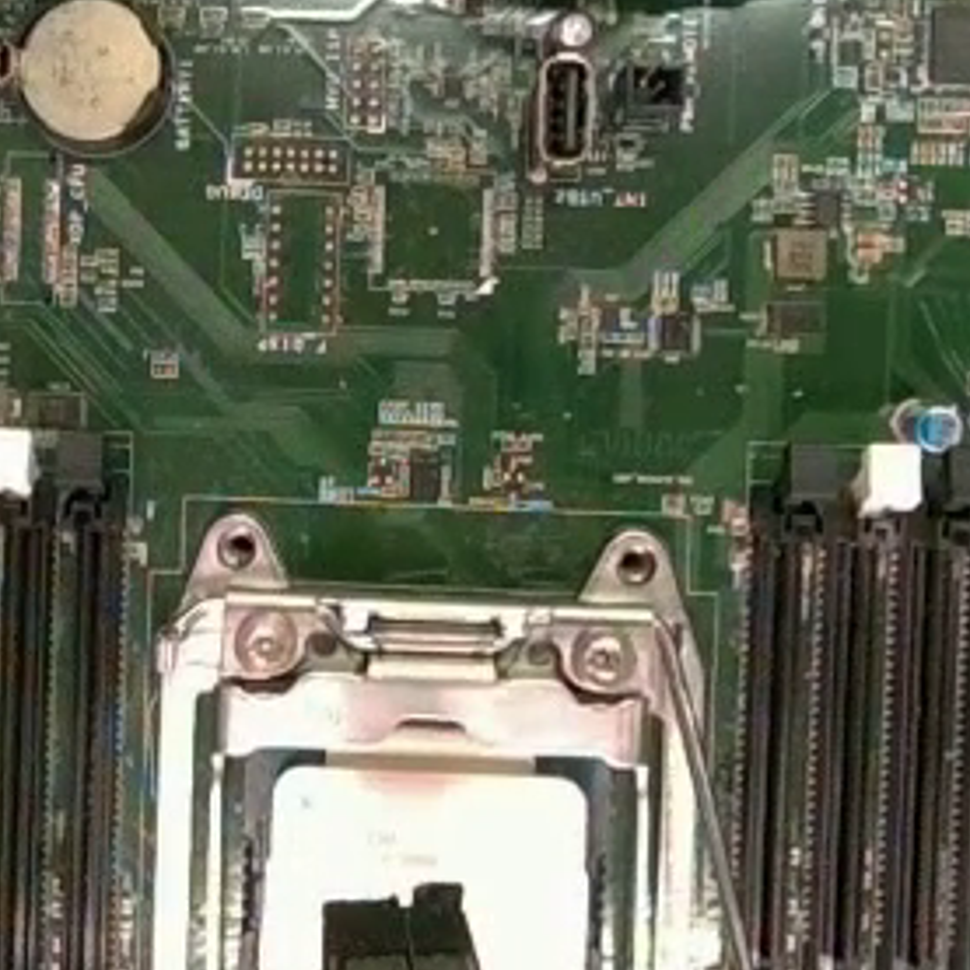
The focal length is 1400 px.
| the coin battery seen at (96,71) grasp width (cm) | 2 |
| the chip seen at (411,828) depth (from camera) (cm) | 19 |
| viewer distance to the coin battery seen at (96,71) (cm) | 19 |
